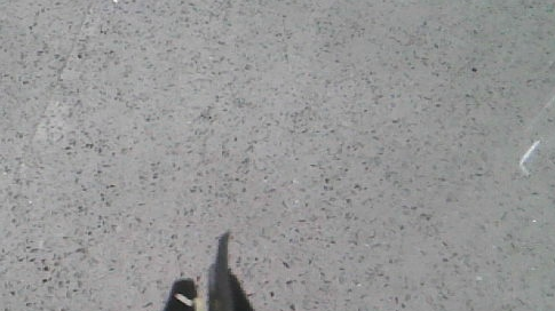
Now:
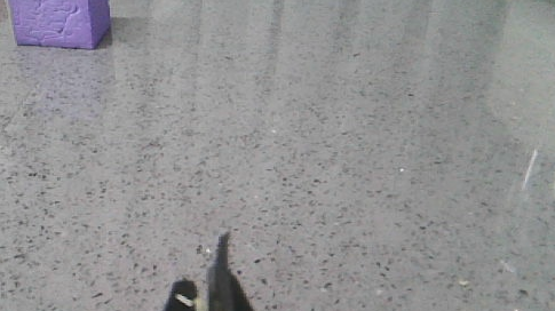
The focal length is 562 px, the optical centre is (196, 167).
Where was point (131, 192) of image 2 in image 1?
[180, 181]
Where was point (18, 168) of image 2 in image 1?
[76, 135]
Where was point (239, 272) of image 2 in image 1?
[271, 293]
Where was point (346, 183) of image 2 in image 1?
[385, 193]
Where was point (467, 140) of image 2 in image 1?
[515, 145]
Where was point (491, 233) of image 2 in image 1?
[506, 275]
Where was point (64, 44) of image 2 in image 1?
out of view
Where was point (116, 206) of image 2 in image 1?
[166, 197]
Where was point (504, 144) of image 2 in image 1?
[550, 156]
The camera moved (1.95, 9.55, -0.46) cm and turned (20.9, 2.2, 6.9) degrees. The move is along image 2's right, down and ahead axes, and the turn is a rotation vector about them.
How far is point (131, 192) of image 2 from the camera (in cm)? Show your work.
Match in image 1: (180, 181)
Lens distortion: small
With the camera's turn undone = (180, 181) rotated by (-20.9, -2.2, -6.9) degrees = (171, 401)
Disparity in y = 401 - 192 = 209 px
Pixels from centre = 401 - 167 = 234 px
Depth = (focal length * move down - pixels from centre * move ahead) / disparity = (562 * 9.55 - 234 * (-0.46)) / 209 = (5367.1 - (-107.64)) / 209 = 5474.74 / 209 = 26.2 cm
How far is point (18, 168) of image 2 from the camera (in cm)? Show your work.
Match in image 1: (76, 135)
Lens distortion: small
With the camera's turn undone = (76, 135) rotated by (-20.9, -2.2, -6.9) degrees = (56, 363)
Disparity in y = 363 - 168 = 195 px
Pixels from centre = 363 - 167 = 196 px
Depth = (focal length * move down - pixels from centre * move ahead) / disparity = (562 * 9.55 - 196 * (-0.46)) / 195 = (5367.1 - (-90.16)) / 195 = 5457.26 / 195 = 28.0 cm
